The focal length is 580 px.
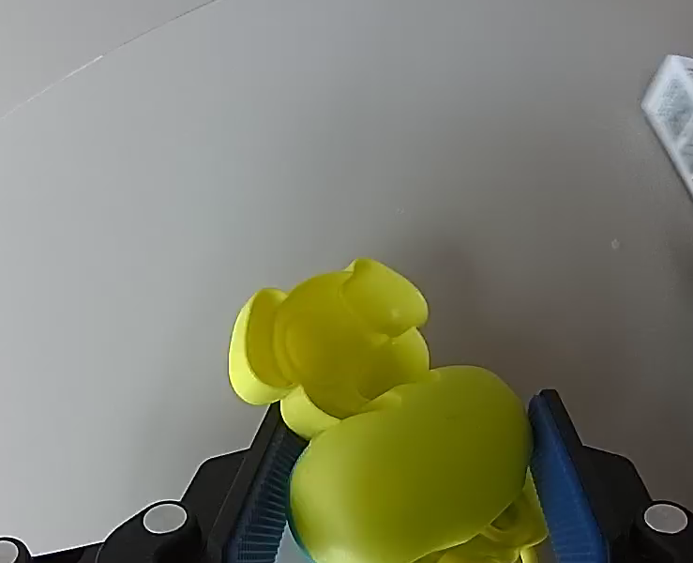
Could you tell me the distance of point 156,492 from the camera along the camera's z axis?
118 mm

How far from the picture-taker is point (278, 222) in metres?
0.160

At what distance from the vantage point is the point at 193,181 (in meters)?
0.169

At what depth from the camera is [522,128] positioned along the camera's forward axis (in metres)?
0.186

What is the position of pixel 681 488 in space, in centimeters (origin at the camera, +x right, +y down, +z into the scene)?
(8.0, 5.1, 11.7)

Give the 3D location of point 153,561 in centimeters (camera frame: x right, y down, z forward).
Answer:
(-2.7, 3.7, 6.8)

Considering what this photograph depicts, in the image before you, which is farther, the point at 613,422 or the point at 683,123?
the point at 683,123

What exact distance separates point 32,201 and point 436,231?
0.127 m

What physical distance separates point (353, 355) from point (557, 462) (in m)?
0.041

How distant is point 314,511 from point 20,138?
6.68 inches

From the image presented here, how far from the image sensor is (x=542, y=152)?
0.588 ft

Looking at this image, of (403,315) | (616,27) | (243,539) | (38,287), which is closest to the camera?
(243,539)

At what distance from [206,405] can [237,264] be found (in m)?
0.040

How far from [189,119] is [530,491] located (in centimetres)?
15.3

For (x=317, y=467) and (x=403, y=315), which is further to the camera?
(x=403, y=315)

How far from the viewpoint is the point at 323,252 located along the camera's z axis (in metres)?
0.155

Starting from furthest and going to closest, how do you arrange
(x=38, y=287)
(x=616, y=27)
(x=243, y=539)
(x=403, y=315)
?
(x=616, y=27) → (x=38, y=287) → (x=403, y=315) → (x=243, y=539)

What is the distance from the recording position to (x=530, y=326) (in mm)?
143

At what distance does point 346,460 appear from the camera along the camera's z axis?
3.50 inches

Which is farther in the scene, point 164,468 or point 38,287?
point 38,287

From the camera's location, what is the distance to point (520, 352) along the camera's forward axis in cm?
13.9

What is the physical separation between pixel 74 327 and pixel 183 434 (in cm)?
4.3

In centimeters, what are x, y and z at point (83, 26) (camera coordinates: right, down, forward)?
(-10.5, -9.7, 19.3)
